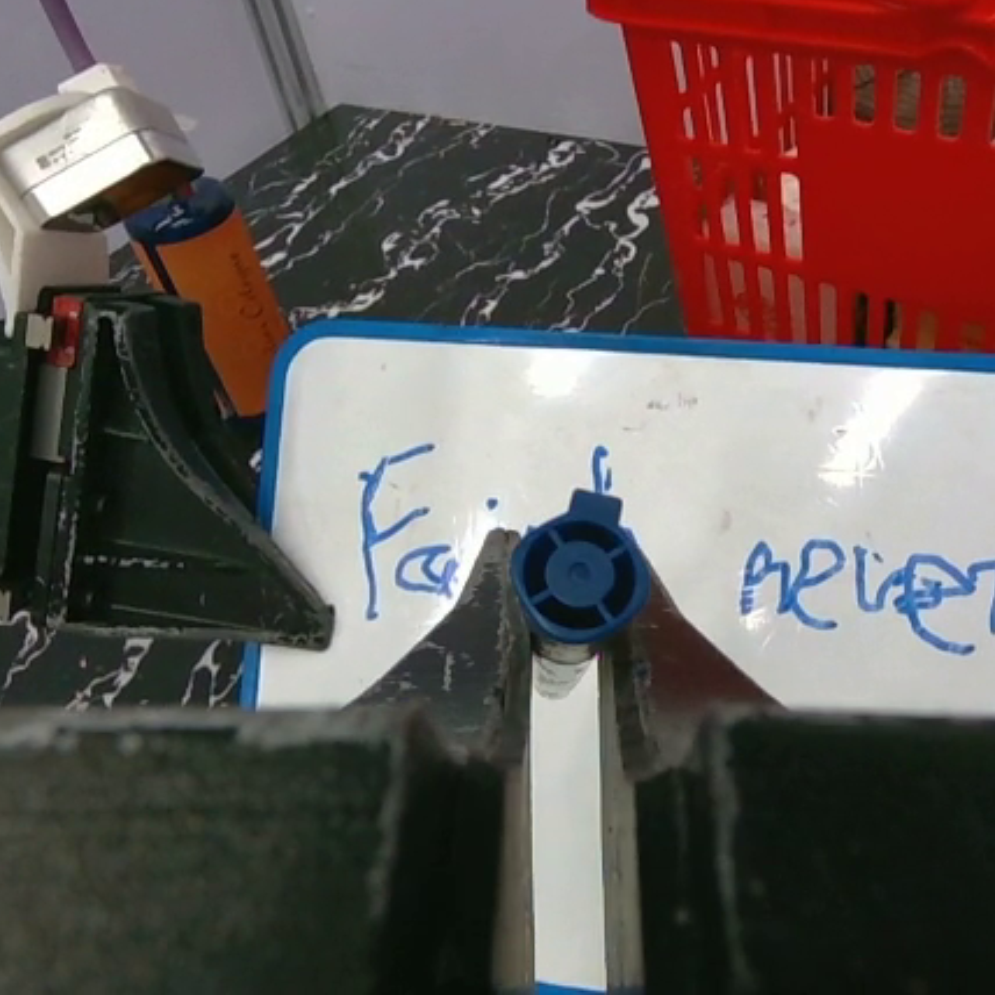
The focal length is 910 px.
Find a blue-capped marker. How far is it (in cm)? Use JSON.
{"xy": [580, 566], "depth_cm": 10.4}
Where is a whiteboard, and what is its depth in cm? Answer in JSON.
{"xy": [931, 535], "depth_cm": 28.0}
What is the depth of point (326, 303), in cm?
62.9
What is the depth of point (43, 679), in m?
0.42
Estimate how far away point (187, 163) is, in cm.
26.8
